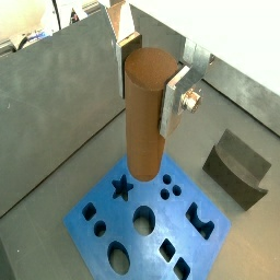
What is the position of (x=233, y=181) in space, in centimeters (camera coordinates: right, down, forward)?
(21.4, 6.6, 37.5)

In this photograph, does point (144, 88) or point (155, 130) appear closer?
point (144, 88)

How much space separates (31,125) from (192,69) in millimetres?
374

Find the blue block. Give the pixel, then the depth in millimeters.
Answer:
[150,224], 355 millimeters

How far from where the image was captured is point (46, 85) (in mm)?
377

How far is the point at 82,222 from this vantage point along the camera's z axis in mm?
313

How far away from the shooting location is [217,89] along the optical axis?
58.5 cm

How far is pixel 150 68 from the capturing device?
0.129 meters

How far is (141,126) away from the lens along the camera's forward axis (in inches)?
5.54

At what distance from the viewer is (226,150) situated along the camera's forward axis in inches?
17.19

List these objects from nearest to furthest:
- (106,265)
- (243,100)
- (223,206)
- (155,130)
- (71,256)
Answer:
(155,130), (106,265), (71,256), (223,206), (243,100)

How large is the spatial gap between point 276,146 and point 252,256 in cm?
26.6

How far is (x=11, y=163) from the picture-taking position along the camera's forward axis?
35.1 cm

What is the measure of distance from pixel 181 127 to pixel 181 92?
399 millimetres

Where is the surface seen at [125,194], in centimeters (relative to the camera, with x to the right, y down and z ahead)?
(-2.5, 8.7, 37.7)

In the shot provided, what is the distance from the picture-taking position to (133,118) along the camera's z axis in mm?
142

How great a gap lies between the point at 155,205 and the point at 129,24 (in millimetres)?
259

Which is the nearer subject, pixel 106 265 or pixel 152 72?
pixel 152 72
